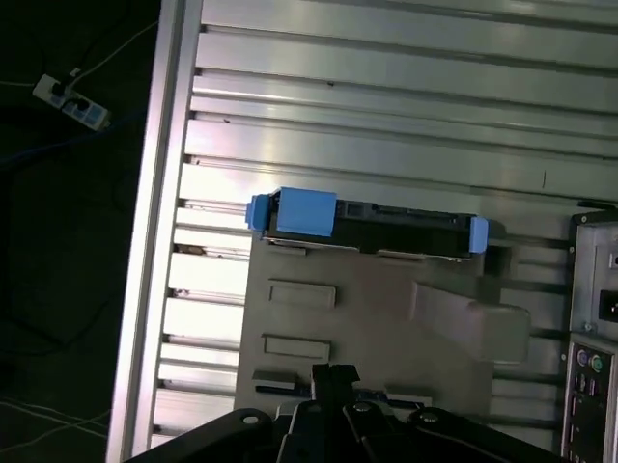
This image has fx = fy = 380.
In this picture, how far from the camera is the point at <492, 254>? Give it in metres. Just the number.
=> 0.305
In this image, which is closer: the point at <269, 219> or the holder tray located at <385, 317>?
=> point at <269, 219>
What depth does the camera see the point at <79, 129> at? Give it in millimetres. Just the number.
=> 1124
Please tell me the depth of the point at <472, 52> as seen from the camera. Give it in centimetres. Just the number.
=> 33.7
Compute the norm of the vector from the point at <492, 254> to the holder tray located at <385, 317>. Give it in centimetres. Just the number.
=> 10.0
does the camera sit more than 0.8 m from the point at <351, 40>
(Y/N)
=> N.
